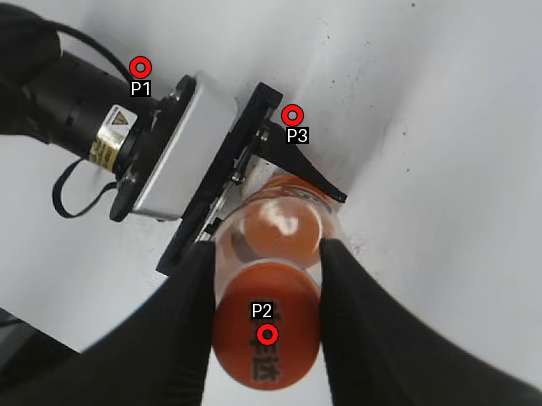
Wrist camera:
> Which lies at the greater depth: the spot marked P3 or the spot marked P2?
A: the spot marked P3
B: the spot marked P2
A: the spot marked P3
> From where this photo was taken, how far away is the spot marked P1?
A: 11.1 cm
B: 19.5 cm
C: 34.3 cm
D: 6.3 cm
C: 34.3 cm
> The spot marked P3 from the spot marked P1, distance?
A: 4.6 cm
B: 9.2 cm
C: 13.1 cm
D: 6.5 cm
C: 13.1 cm
